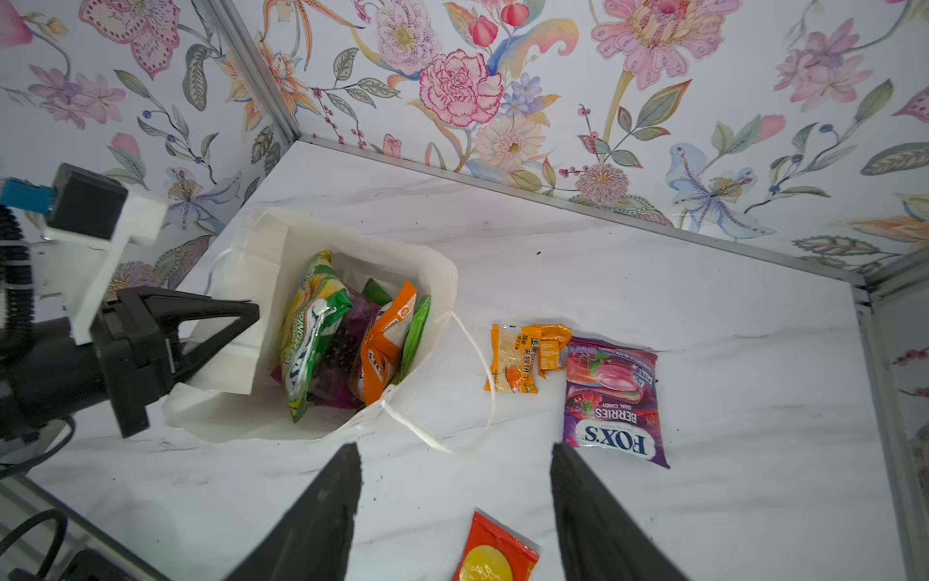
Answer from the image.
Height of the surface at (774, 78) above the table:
24.1 cm
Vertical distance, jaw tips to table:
40.3 cm
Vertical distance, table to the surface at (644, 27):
27.6 cm
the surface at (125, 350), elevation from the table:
33.1 cm
